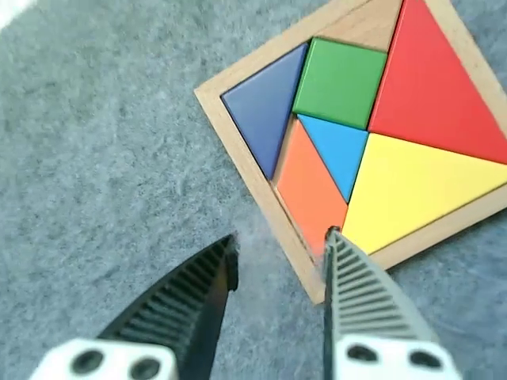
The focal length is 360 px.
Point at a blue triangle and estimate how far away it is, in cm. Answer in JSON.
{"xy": [259, 103], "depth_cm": 17.2}
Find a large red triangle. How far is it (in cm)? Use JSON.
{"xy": [430, 104], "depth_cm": 16.1}
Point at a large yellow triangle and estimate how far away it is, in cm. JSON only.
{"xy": [410, 184], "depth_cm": 16.3}
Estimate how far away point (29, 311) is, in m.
0.200
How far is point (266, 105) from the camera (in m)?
0.172
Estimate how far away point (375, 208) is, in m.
0.166
